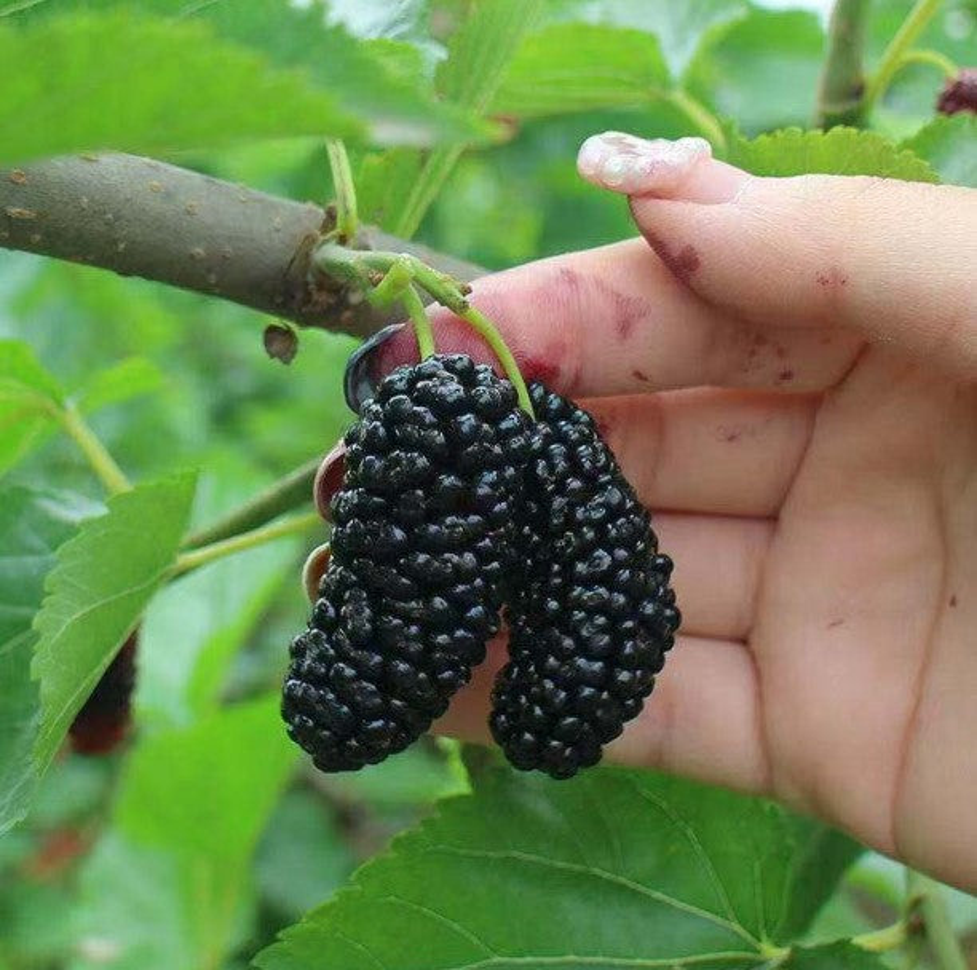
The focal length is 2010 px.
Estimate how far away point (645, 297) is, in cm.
24.0
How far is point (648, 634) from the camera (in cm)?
21.7
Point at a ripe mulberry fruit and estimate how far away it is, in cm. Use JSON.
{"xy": [411, 562], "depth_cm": 20.7}
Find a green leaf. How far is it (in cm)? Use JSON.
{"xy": [578, 879], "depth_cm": 24.7}
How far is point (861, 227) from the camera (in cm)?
22.4
